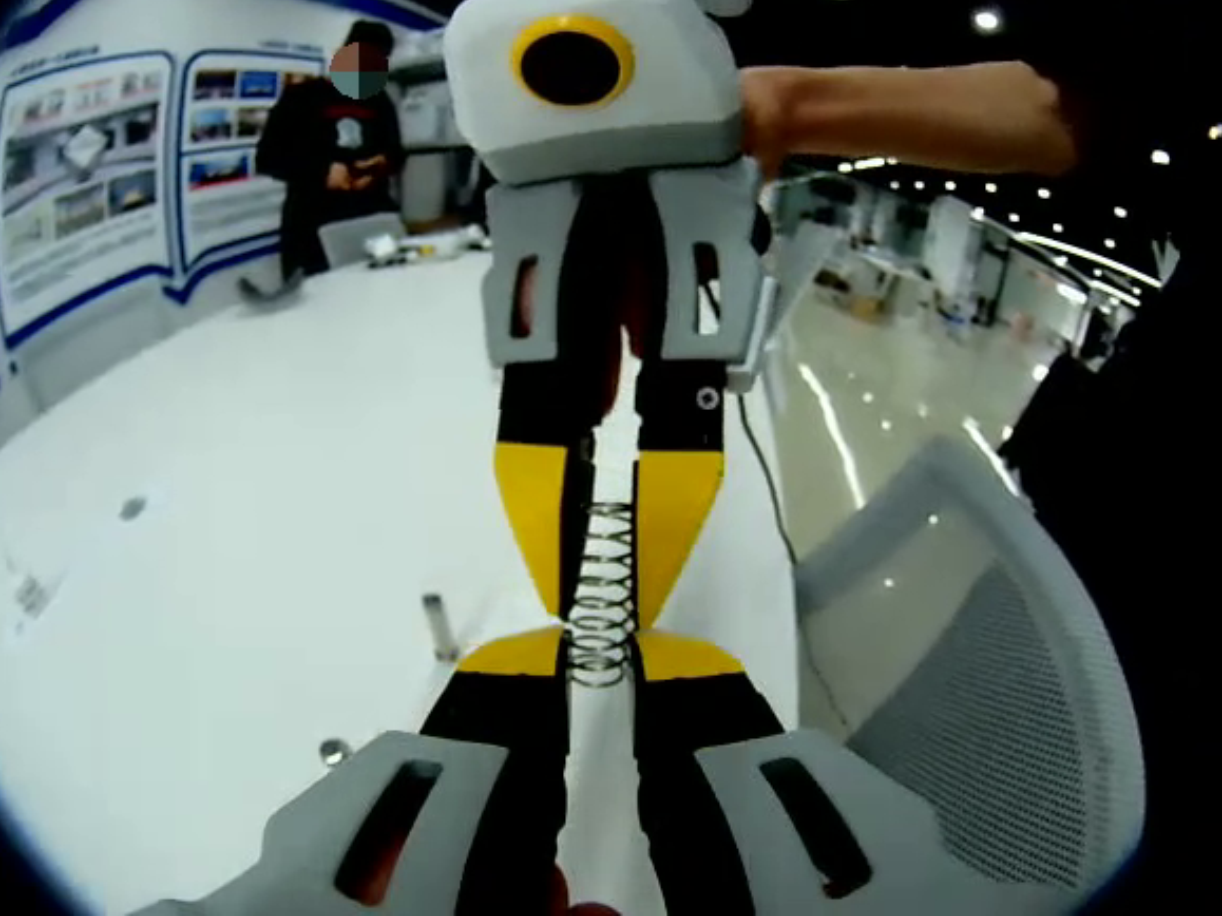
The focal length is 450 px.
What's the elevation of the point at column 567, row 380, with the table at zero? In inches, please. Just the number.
8.0
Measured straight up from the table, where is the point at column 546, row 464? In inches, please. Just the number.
7.3
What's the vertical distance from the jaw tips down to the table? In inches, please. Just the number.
5.7
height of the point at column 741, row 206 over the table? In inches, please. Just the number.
9.9
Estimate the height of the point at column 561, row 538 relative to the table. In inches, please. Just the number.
6.8
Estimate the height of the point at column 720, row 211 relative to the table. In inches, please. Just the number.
9.8
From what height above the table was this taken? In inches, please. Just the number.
9.9
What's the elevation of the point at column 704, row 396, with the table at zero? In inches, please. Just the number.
8.1
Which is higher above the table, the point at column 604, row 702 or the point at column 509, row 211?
point at column 509, row 211
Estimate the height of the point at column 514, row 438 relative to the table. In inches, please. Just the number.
7.4
